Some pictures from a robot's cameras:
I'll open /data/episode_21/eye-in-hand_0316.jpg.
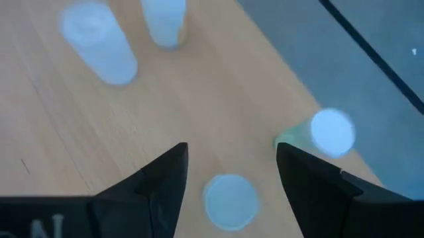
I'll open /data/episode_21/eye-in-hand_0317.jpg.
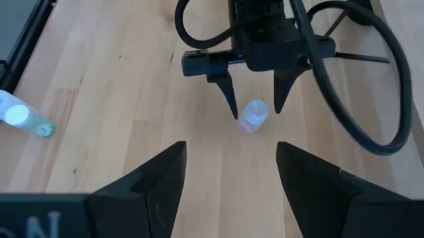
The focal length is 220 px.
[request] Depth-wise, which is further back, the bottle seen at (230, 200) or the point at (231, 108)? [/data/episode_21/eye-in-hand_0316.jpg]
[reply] The point at (231, 108) lies farther out.
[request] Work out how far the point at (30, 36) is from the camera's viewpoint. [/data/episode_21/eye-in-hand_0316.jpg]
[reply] Depth: 185 mm.
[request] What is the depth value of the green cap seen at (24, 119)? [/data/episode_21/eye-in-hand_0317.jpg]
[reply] Somewhere near 256 mm.
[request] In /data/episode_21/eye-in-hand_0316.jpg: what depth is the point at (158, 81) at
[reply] It's roughly 184 mm from the lens.
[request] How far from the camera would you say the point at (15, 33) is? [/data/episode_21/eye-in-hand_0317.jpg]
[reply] The depth is 365 mm.
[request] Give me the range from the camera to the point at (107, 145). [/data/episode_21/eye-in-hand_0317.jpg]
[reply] Approximately 313 mm.
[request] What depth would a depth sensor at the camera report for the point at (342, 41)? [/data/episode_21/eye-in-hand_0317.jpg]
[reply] I'd estimate 449 mm.
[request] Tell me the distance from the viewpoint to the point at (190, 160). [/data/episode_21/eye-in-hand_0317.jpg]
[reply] 319 mm.
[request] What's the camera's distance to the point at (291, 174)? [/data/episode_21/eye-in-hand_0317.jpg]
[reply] 92 mm.
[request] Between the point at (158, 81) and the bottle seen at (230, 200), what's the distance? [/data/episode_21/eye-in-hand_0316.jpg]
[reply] 119 mm
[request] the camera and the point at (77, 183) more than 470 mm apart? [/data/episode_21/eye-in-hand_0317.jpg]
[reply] No.
